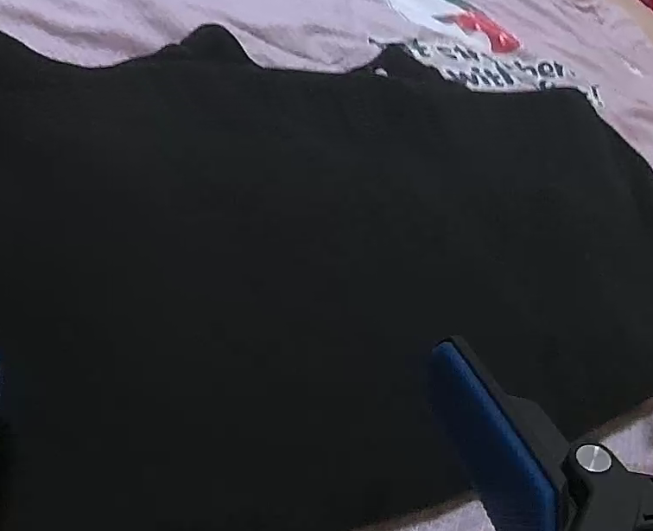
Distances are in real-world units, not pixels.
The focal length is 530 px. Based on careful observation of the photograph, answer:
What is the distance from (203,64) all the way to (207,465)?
198 millimetres

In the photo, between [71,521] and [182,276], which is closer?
[71,521]

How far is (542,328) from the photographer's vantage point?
22.1cm

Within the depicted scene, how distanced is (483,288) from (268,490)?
0.413 ft

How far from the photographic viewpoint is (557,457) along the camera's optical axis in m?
0.080

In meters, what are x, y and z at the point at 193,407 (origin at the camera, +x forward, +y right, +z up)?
(0.150, -0.038, -0.042)

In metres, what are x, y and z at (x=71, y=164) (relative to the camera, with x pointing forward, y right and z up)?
(0.185, -0.098, 0.038)

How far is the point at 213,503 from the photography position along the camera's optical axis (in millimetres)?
138

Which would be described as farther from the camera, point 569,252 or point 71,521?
point 569,252

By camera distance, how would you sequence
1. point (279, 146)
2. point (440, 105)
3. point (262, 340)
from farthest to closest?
point (440, 105) > point (279, 146) > point (262, 340)

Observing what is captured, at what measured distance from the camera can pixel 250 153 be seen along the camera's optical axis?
0.229m

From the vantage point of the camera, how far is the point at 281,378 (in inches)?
6.54

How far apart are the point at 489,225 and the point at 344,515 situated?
0.158 metres

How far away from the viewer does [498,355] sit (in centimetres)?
20.4

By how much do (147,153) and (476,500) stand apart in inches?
7.26

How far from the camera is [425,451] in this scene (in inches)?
6.72

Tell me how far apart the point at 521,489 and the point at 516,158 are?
25.0 centimetres

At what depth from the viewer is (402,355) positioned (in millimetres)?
189

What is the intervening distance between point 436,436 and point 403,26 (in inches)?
13.10

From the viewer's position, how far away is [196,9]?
31.0 cm

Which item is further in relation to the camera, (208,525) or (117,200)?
(117,200)

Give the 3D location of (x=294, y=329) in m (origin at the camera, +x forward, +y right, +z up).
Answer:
(0.179, -0.010, -0.021)

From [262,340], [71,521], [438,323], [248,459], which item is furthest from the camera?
[438,323]
